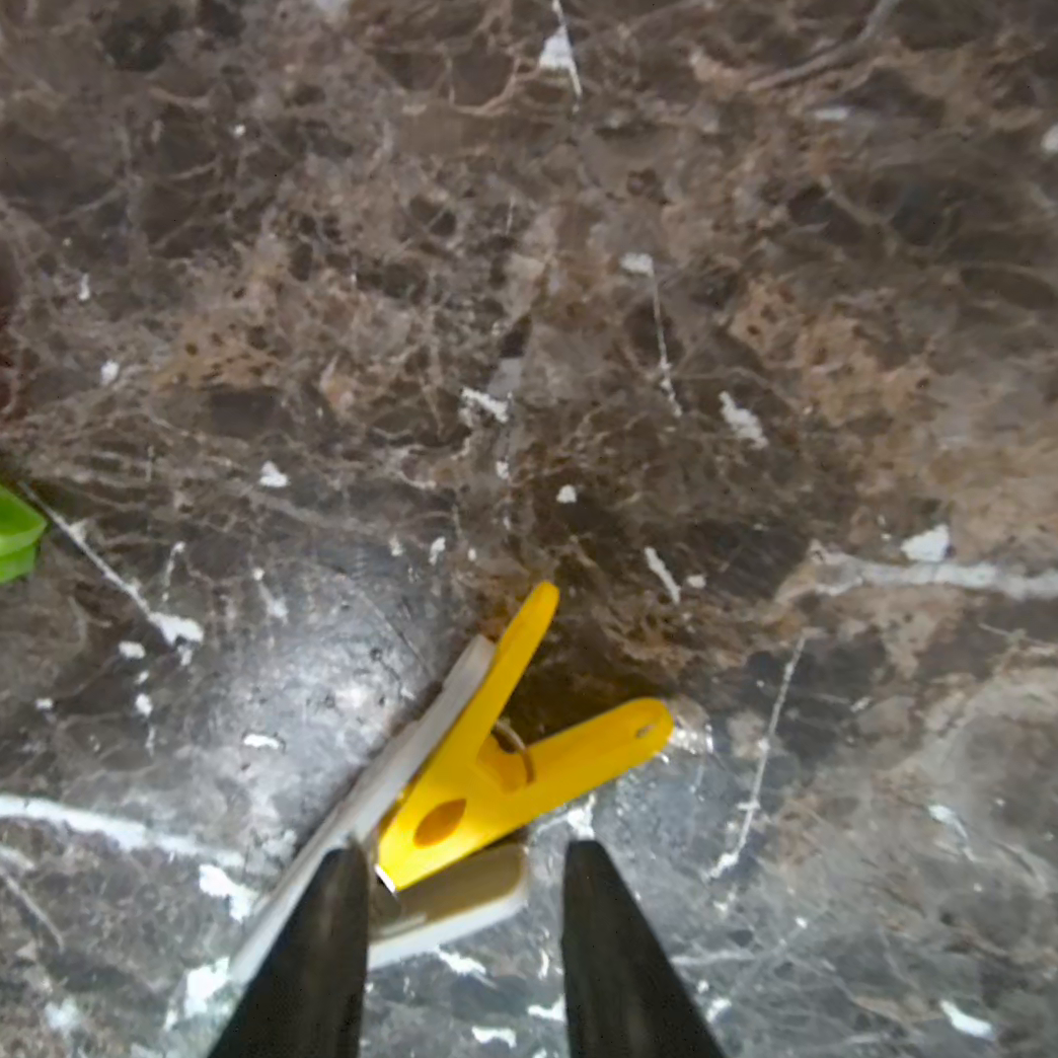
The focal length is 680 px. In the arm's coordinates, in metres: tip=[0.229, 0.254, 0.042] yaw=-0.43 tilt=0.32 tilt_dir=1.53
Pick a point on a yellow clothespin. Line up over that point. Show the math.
Yellow clothespin: pixel (482, 791)
Where the gripper would land: (480, 796)
Gap right in the image ≈ 0.000 m
Gap up in the image ≈ 0.001 m
Image right, in the arm's axes = (cos(yaw), sin(yaw)) = (cos(-0.43), sin(-0.43)) = (0.909, -0.417)
Image up, in the arm's axes = (-sin(yaw), cos(yaw)) = (0.417, 0.909)
Move = gap right × image right + gap up × image up = 0.000 × (0.909, -0.417) + 0.001 × (0.417, 0.909) = (0.000, 0.001) m
Goal = tip + move = (0.229, 0.254) + (0.000, 0.001) = (0.229, 0.255) m
Length of the move = √(0.000² + 0.001²) = 0.001 m
Already lined up (within 0.02 m)? 0.001 < 0.02, so yes
